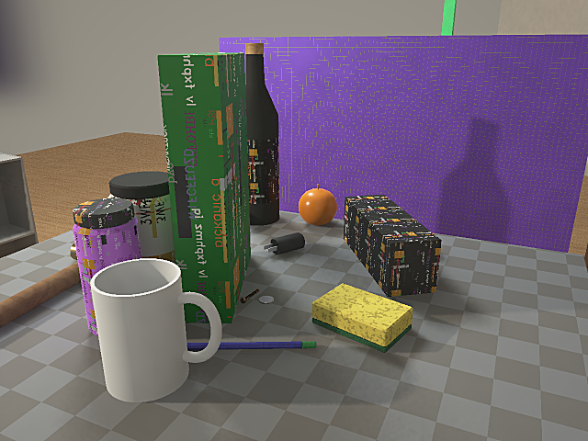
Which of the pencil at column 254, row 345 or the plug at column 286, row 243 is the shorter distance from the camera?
the pencil
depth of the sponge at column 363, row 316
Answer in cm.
around 51.3 centimetres
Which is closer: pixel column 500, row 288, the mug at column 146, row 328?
the mug at column 146, row 328
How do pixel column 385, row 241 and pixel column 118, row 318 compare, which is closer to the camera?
pixel column 118, row 318
